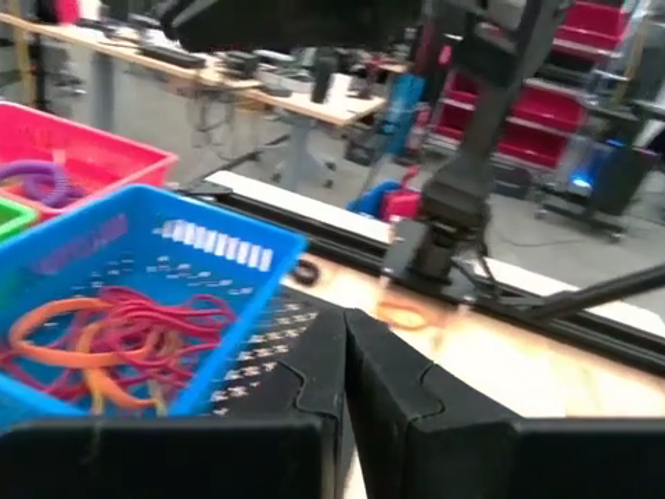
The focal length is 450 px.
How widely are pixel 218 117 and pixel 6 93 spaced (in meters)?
1.27

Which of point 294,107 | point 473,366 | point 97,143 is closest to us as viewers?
point 97,143

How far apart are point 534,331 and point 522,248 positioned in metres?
2.63

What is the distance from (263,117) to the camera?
11.441 feet

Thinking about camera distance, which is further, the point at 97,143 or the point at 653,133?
the point at 653,133

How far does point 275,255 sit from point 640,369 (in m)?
0.55

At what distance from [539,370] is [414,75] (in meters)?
3.50

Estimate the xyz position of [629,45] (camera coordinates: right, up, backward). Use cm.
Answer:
(223.5, 154.4, -352.9)

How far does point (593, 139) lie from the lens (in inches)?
145.40

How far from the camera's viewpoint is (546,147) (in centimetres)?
380.9

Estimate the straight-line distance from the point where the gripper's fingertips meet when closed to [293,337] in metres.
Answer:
0.16

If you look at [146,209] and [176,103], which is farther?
[176,103]

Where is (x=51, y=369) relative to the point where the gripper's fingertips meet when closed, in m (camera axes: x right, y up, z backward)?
(-0.129, -0.034, -0.082)

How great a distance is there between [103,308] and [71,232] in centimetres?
4.2

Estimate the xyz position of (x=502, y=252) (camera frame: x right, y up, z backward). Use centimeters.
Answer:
(105.9, -2.2, -289.2)

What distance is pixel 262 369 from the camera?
9.30 inches

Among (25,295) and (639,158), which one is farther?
(639,158)

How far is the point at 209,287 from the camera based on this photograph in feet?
0.87

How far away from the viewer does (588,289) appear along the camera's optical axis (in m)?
0.57

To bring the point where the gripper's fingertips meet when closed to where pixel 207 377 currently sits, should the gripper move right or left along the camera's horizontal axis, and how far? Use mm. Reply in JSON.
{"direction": "left", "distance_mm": 45}

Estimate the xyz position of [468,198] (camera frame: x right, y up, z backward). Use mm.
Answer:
(161, 60, -545)

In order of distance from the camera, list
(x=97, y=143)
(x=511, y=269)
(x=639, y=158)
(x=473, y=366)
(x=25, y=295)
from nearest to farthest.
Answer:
(x=25, y=295), (x=97, y=143), (x=473, y=366), (x=511, y=269), (x=639, y=158)

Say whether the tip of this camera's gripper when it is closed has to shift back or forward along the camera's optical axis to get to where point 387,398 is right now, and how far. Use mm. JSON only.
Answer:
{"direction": "back", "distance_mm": 42}

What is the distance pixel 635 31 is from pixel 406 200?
2.68 meters

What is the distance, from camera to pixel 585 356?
1.880ft

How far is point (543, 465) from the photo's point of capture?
0.119 feet

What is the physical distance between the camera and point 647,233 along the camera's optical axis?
3.82 meters
